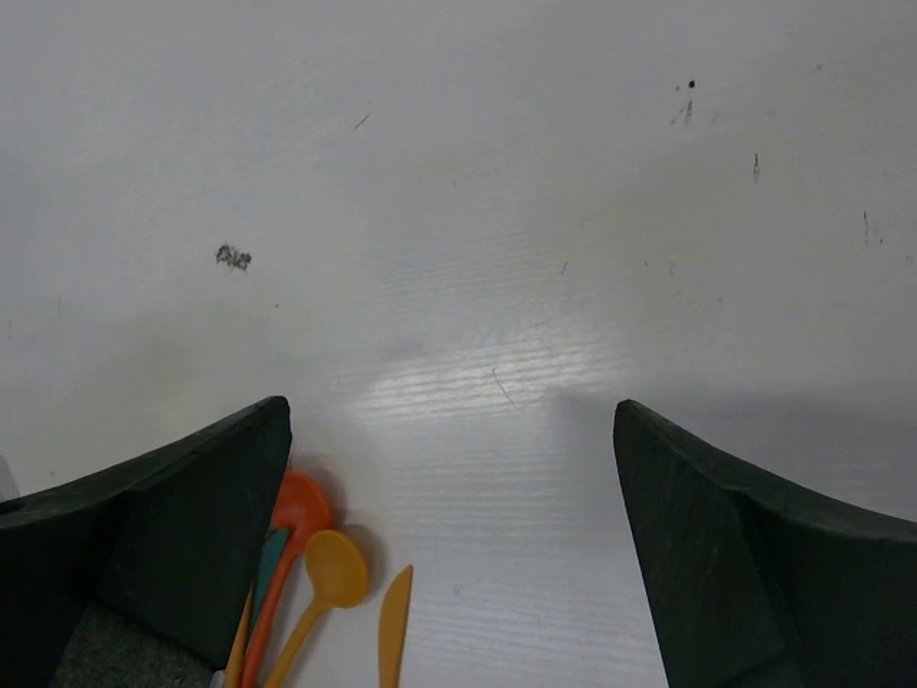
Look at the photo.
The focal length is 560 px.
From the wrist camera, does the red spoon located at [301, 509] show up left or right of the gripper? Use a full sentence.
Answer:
The side of the gripper that the red spoon located at [301, 509] is on is the left.
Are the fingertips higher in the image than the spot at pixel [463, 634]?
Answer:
Yes.
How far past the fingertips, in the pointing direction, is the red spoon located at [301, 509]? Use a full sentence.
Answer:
Measured along the approach axis, the fingertips are short of the red spoon located at [301, 509] by 4.1 centimetres.
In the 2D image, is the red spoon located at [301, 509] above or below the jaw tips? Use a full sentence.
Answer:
In the 2D image, the red spoon located at [301, 509] is below the jaw tips.
